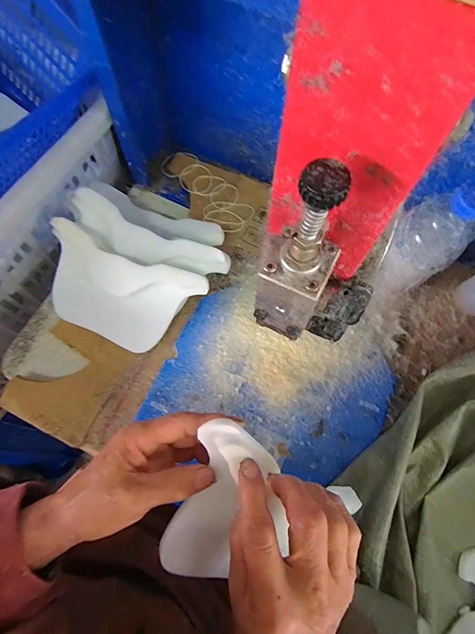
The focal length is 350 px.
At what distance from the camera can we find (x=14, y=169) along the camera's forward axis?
518 millimetres

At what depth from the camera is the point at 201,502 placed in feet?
0.941

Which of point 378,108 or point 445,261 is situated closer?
point 378,108

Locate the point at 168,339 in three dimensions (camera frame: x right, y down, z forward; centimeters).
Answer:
(-9.7, 3.2, 49.5)

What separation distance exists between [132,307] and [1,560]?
0.293 metres

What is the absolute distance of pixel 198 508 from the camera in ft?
0.939

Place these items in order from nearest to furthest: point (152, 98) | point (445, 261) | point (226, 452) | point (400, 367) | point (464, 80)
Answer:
1. point (464, 80)
2. point (226, 452)
3. point (445, 261)
4. point (400, 367)
5. point (152, 98)

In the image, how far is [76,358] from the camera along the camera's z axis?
500mm

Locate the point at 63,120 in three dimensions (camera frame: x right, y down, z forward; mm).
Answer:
(-254, -288, 512)

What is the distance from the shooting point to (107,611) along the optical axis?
35.1cm

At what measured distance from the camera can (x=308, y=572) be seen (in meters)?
0.214

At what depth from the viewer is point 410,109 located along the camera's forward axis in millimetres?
112

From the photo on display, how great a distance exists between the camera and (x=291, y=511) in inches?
9.15

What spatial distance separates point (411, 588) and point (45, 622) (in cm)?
34.4

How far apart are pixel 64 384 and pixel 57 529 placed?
0.250 m

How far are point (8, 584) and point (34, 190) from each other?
419 millimetres

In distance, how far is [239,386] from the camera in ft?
1.551

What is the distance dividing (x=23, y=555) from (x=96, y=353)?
10.72 inches

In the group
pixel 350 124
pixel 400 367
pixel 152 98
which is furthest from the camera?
pixel 152 98

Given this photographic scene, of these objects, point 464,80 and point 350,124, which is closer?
point 464,80

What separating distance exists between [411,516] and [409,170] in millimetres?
415

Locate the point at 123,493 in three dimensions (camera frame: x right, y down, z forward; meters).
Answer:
(-0.080, 0.124, 0.247)

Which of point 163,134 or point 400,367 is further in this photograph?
point 163,134
